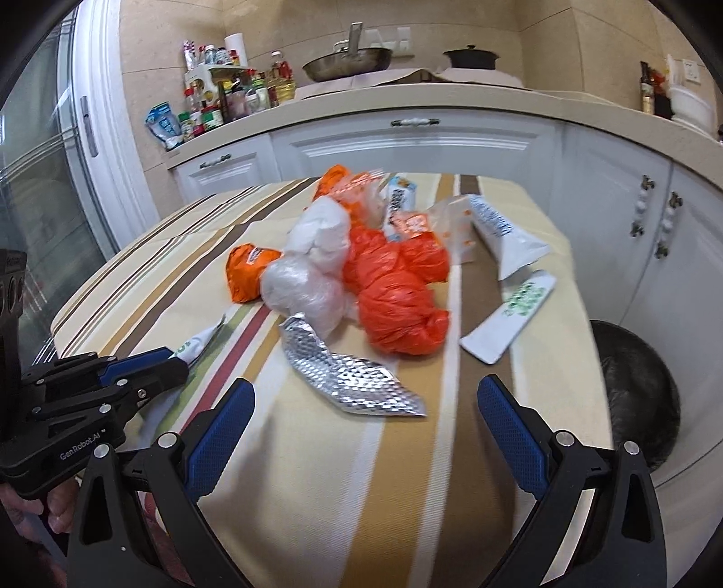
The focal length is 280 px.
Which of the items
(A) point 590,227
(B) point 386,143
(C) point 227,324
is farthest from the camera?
(B) point 386,143

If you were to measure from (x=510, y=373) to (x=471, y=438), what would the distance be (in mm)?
42

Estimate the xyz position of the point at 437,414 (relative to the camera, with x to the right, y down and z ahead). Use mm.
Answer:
(33, 50, 117)

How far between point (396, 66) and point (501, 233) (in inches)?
45.53

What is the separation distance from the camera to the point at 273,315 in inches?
7.38

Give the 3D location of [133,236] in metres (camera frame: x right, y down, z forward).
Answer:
(-0.721, -0.211, 0.618)

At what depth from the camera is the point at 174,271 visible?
28.0 centimetres

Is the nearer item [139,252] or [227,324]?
[227,324]

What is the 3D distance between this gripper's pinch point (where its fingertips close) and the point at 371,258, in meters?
0.063

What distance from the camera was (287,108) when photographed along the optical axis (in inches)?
22.30

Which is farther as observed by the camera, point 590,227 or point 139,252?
point 590,227

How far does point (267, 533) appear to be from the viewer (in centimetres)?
8.0

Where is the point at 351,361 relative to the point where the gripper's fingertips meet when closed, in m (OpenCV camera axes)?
(-0.008, -0.009, 0.002)

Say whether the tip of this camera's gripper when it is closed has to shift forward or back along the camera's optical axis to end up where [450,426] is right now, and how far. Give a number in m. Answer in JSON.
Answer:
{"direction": "back", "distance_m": 0.018}

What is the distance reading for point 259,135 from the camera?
24.64 inches

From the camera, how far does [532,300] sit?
0.149m

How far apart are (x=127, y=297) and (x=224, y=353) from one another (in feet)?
0.782

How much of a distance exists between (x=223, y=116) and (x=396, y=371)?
0.954 m

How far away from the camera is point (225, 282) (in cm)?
23.5

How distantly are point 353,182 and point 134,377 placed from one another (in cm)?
22.0

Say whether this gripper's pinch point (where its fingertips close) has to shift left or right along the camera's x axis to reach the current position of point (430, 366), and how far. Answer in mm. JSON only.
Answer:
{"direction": "right", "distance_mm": 32}

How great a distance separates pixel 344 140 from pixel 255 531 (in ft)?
2.495

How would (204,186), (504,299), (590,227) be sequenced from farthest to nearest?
(204,186)
(590,227)
(504,299)

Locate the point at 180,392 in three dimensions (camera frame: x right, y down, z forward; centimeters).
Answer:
(-11.8, 5.6, 14.2)

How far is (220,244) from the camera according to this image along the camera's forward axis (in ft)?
1.019

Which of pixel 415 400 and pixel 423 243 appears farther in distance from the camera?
pixel 423 243

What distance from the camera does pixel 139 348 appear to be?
18.0 centimetres
